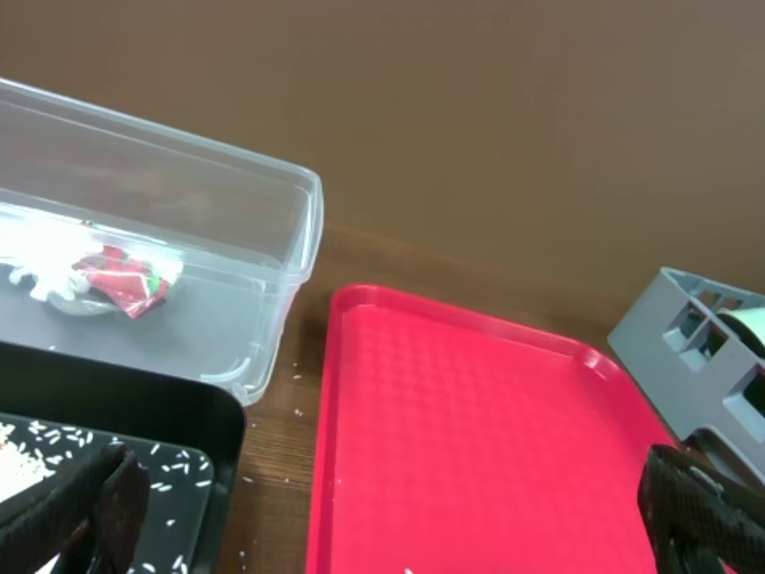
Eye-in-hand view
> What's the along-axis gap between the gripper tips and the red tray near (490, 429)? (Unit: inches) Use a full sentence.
Measured along the approach axis, the fingertips are short of the red tray near (490, 429) by 9.1 in.
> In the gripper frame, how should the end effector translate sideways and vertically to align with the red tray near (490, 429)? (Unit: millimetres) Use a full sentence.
To center the red tray near (490, 429) on the tool axis, the gripper moves 72 mm to the right and 194 mm down.
